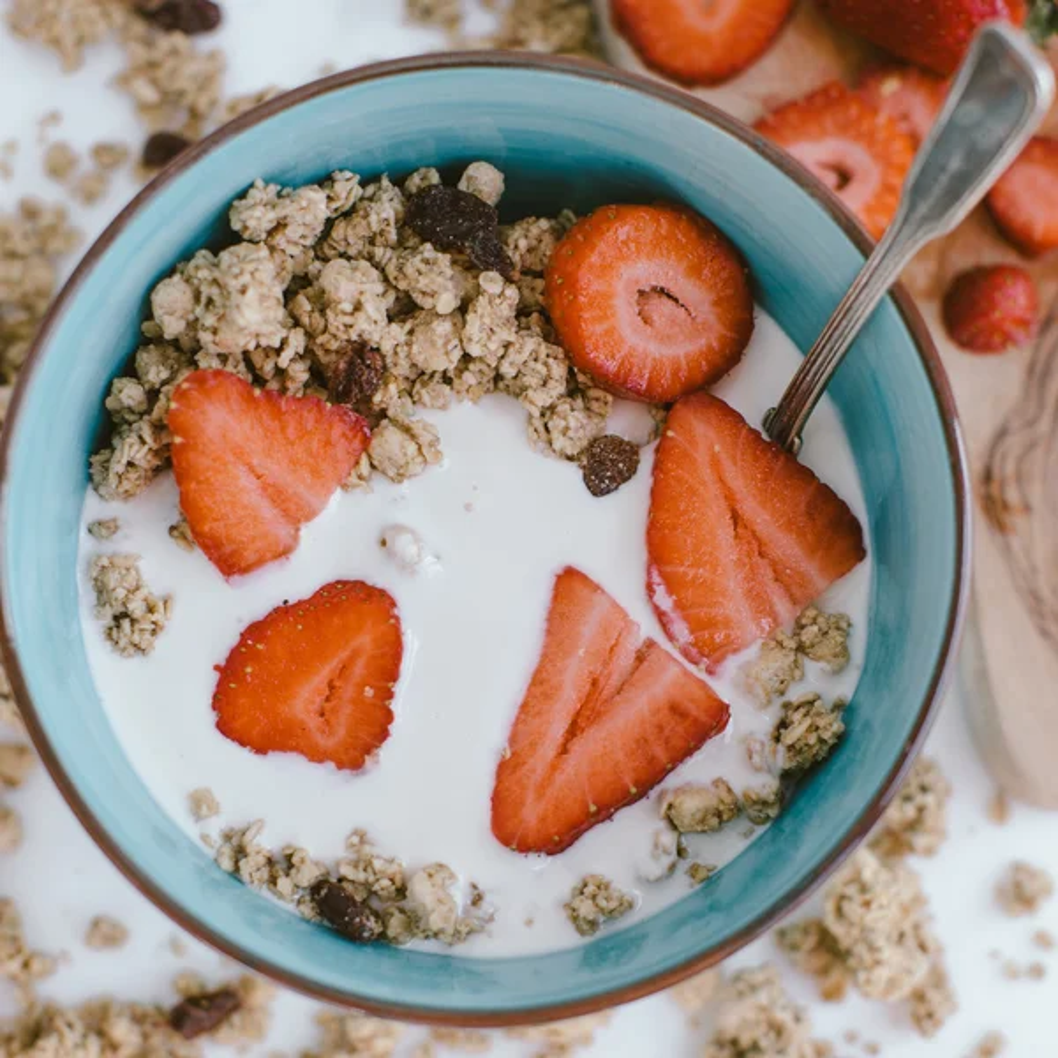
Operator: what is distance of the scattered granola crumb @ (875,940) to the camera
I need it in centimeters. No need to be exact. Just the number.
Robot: 36
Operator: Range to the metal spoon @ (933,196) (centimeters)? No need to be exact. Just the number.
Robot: 29
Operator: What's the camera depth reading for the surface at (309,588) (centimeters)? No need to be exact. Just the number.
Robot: 33
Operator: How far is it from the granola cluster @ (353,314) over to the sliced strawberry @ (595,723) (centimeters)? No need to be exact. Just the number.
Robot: 7
